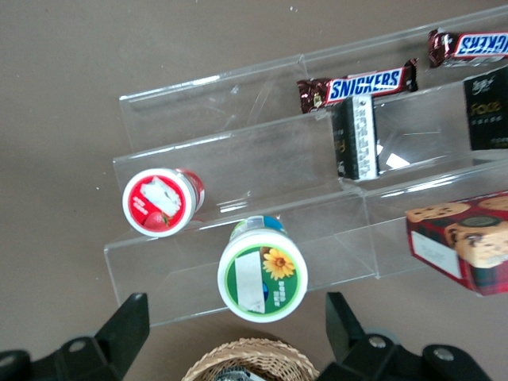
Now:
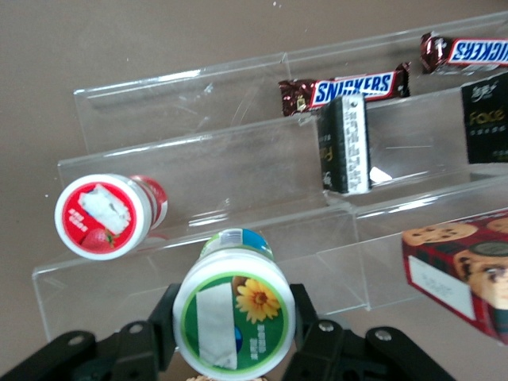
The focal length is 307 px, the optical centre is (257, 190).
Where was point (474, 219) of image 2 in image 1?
[470, 199]
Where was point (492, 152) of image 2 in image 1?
[490, 139]
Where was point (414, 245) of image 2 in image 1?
[415, 222]
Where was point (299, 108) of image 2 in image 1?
[316, 104]
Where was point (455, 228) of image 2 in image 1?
[451, 207]
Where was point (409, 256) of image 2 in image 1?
[412, 231]
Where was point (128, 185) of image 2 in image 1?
[178, 177]
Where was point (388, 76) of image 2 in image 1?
[397, 72]
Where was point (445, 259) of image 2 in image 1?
[439, 232]
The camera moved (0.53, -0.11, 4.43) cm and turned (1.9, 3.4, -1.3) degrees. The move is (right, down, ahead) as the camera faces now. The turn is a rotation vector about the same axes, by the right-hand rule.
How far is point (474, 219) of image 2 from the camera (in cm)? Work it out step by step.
In image 1: (470, 199)
Lens distortion: small
Without the rotation = (470, 199) rotated by (-1.9, -3.4, 1.3) degrees = (444, 213)
Shift in x = 444 - 474 = -30 px
Pixels from centre = 444 - 257 = 187 px
Depth = (focal length * move right - pixels from centre * move ahead) / shift = (307 * 0.53 - 187 * 4.43) / (-30) = (162.71 - 828.41) / (-30) = -665.7 / (-30) = 22.2 cm
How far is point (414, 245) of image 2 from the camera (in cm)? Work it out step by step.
In image 1: (415, 222)
Lens distortion: small
Without the rotation = (415, 222) rotated by (-1.9, -3.4, 1.3) degrees = (392, 235)
Shift in x = 392 - 414 = -22 px
Pixels from centre = 392 - 257 = 135 px
Depth = (focal length * move right - pixels from centre * move ahead) / shift = (307 * 0.53 - 135 * 4.43) / (-22) = (162.71 - 598.05) / (-22) = -435.34 / (-22) = 19.8 cm
